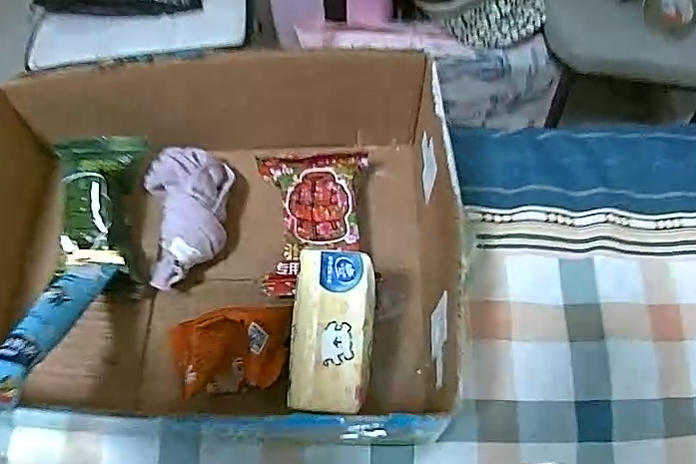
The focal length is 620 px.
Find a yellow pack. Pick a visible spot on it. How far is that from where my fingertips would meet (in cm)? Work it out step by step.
Where the fingertips would meet: pixel (263, 463), depth ~ 12.9 cm
Yellow pack: pixel (331, 331), depth ~ 35.2 cm
Forward = object depth - fingertip depth = 35.2 - 12.9 = 22.3 cm
Right of the fingertips ~ 4.1 cm
Down from the fingertips ~ -1.5 cm
Distance = sqrt(forward**2 + right**2 + down**2) = sqrt(22.3**2 + 4.1**2 + (-1.5)**2) = 22.7 cm
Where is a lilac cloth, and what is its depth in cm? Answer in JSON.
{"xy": [193, 207], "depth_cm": 44.3}
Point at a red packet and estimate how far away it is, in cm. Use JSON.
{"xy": [315, 207], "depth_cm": 44.1}
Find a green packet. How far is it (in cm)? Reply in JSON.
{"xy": [90, 196], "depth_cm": 44.5}
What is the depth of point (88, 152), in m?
0.462
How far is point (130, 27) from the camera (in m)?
1.037
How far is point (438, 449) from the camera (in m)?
0.388
